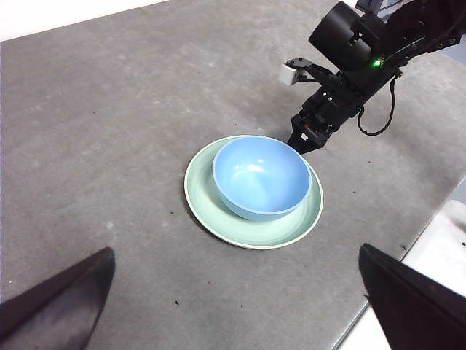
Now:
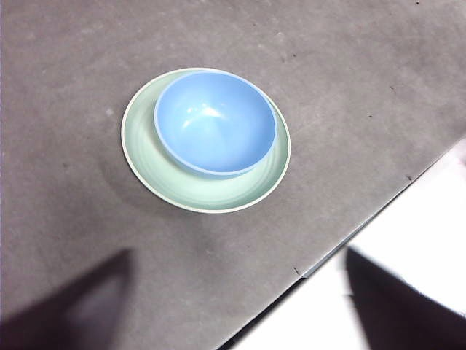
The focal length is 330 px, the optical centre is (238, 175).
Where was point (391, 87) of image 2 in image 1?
[369, 161]
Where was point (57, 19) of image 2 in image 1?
[59, 146]
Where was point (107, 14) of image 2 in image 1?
[104, 135]
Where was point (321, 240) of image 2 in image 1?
[328, 327]
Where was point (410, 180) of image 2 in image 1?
[405, 249]
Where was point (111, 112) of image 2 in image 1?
[111, 225]
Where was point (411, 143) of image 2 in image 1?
[399, 212]
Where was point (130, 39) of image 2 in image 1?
[126, 153]
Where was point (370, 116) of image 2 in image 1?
[355, 191]
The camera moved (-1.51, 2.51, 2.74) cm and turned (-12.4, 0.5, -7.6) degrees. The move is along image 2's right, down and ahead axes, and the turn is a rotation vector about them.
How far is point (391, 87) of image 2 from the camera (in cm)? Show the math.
In image 1: (369, 161)
Lens distortion: small
With the camera's turn undone = (369, 161) rotated by (12.4, -0.5, 7.6) degrees = (375, 106)
Disparity in y = 106 - 87 = 19 px
Pixels from centre = 106 - 175 = -69 px
Depth = (focal length * move down - pixels from centre * move ahead) / disparity = (330 * 2.51 - (-69) * 2.74) / 19 = (828.3 - (-189.06)) / 19 = 1017.36 / 19 = 53.5 cm
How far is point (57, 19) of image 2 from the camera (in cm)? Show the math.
In image 1: (59, 146)
Lens distortion: small
With the camera's turn undone = (59, 146) rotated by (12.4, -0.5, 7.6) degrees = (56, 46)
Disparity in y = 46 - 19 = 27 px
Pixels from centre = 46 - 175 = -129 px
Depth = (focal length * move down - pixels from centre * move ahead) / disparity = (330 * 2.51 - (-129) * 2.74) / 27 = (828.3 - (-353.46)) / 27 = 1181.76 / 27 = 43.8 cm
